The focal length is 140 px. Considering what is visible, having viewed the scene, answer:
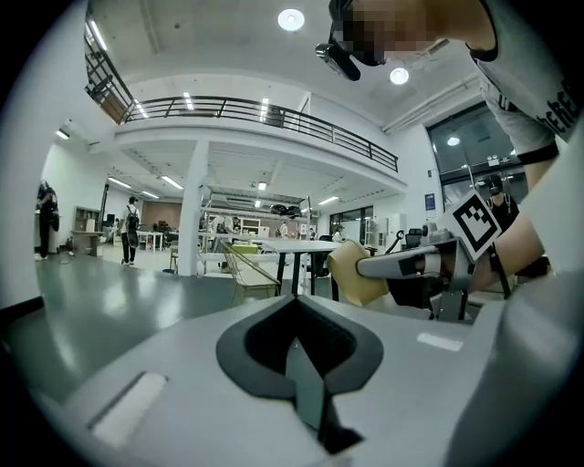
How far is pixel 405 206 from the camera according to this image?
3.548m

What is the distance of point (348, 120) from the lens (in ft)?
10.698

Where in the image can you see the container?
[351,273]

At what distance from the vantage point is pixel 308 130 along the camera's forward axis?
9.064 feet

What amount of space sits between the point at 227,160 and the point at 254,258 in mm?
2489

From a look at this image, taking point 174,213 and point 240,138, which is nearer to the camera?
point 240,138

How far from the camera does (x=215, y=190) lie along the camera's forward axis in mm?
2394

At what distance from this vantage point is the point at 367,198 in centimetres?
487.3

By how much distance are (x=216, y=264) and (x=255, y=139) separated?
10.887ft

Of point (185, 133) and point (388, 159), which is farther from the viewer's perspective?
point (388, 159)

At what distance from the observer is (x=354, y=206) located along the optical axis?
18.760 ft

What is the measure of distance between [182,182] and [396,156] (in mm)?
7579

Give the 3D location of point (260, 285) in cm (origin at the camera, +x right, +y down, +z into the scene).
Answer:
(-21.4, 34.9, 82.4)

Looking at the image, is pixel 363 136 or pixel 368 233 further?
pixel 368 233

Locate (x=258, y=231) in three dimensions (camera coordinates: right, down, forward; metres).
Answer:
(-1.796, 0.070, 6.810)

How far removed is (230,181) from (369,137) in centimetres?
463.7

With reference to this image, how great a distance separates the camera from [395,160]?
12.024ft

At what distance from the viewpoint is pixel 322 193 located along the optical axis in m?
5.061
